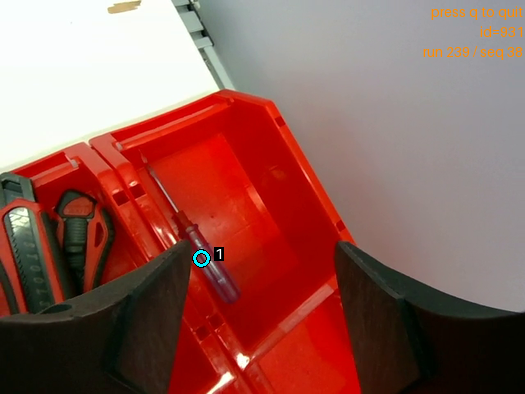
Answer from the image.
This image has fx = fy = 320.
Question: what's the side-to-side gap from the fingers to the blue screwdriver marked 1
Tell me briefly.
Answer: Maybe 49mm left.

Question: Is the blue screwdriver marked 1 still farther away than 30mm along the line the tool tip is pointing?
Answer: yes

